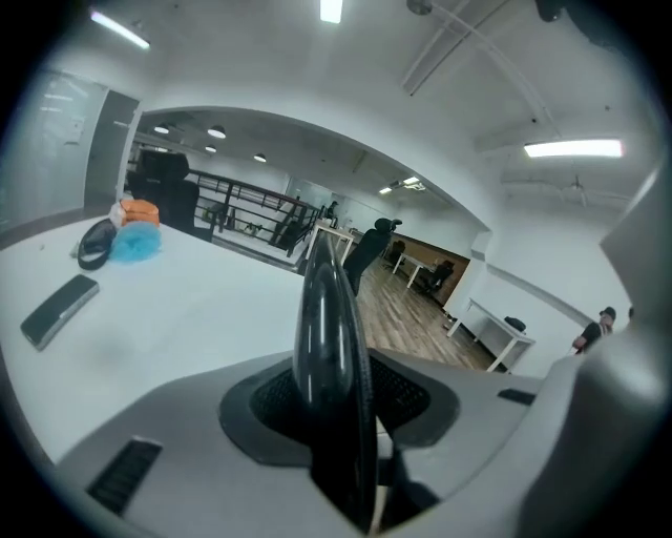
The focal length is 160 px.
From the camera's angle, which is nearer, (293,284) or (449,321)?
(293,284)

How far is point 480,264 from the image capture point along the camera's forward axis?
286.5cm

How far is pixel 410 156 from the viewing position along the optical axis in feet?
6.87

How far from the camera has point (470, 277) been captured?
119.00 inches

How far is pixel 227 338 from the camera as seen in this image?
22.6 cm

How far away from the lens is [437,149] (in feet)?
6.73

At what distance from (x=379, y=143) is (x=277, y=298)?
2711mm

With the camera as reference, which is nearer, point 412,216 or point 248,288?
point 248,288

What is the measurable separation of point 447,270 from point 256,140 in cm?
662.3

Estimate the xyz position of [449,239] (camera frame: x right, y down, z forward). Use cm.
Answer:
(312.9, -88.5, 392.5)

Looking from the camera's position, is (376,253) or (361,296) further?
(361,296)

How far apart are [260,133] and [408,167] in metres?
4.58

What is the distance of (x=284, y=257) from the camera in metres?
2.55

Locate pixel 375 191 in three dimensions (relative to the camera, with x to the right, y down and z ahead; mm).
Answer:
(1153, -2516, 4711)

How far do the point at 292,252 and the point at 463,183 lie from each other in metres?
3.37

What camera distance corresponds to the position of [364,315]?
200.4 cm

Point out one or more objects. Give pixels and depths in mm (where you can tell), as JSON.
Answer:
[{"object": "strip lamp", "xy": [572, 148]}, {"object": "glossy chair", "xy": [365, 253], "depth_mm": 1422}]

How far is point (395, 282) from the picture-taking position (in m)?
4.30
